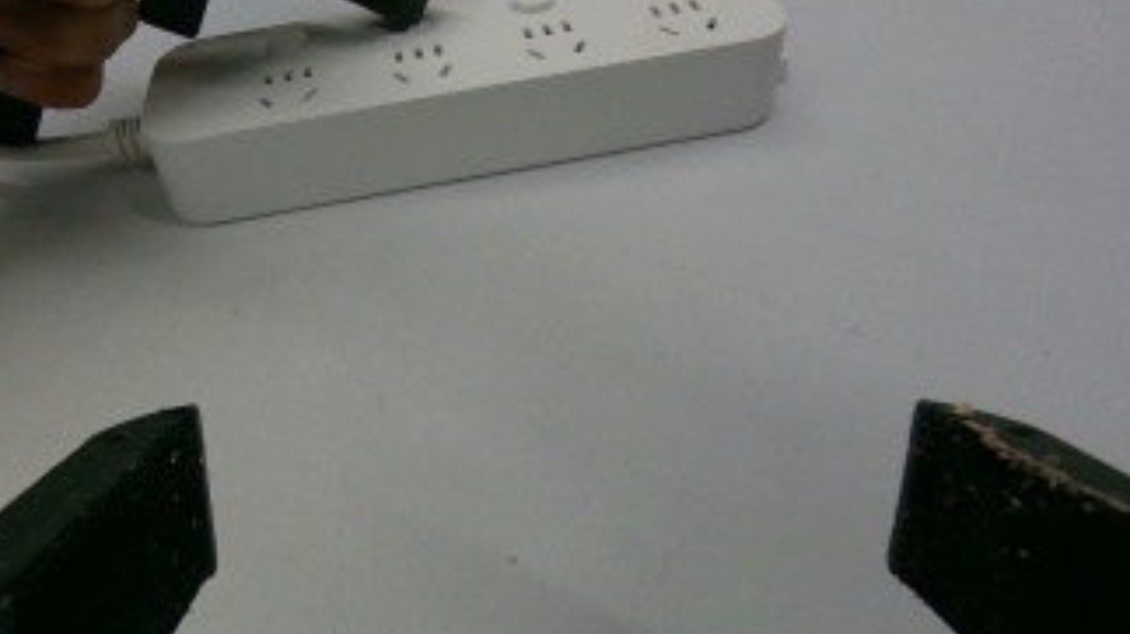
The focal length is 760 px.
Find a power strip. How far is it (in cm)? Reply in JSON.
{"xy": [606, 61], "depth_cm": 22.5}
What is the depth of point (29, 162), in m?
0.28
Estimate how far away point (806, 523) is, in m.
0.16
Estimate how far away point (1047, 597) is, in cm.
7.3
